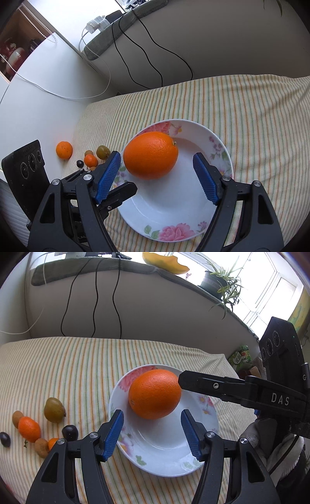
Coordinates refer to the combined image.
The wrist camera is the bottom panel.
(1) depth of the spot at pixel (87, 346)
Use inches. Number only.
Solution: 8.5
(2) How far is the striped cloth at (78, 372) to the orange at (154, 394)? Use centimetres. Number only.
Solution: 14.1
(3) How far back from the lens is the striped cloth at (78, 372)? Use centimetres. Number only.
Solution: 17.7
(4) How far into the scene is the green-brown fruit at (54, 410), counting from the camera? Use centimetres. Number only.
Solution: 10.8
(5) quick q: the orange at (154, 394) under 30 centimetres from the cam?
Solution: yes
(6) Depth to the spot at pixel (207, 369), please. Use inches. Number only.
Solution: 12.7
